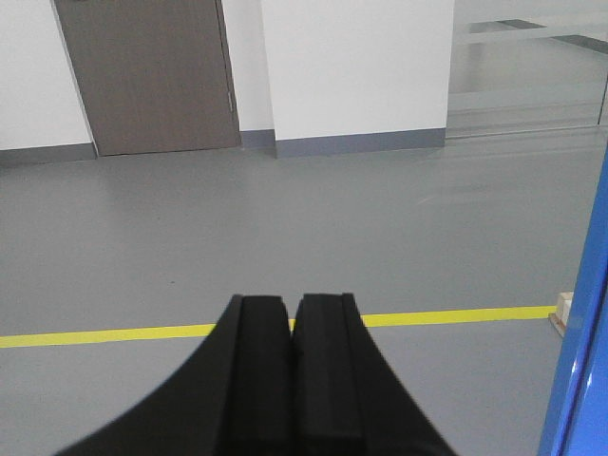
Would the surface at (158,255) be farther from the viewpoint than the surface at (65,80)?
a: No b: Yes
Answer: a: No
Is it more than 1.1 meters from the camera to the surface at (358,92)?
a: Yes b: No
Answer: a: Yes
How far from the surface at (179,41) is the brown door at (153,71)?
a: 0.24 meters b: 0.43 meters c: 0.78 meters
Answer: a: 0.24 meters
